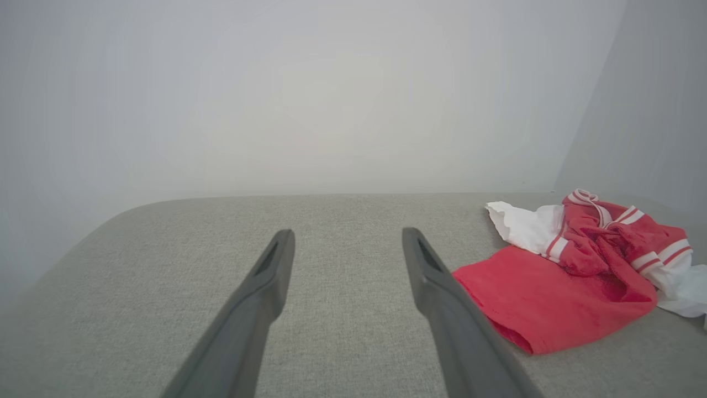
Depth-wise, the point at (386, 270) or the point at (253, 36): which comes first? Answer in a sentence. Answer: The point at (386, 270) is closest.
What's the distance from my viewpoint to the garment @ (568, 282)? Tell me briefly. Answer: About 268 millimeters.
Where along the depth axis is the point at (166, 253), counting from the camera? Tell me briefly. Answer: Somewhere near 330 millimeters.
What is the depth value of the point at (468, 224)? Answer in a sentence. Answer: Its depth is about 377 millimeters.
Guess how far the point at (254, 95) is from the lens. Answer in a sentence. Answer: I'd estimate 505 millimeters.
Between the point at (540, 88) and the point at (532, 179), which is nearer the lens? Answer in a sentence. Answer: The point at (540, 88) is closer to the camera.
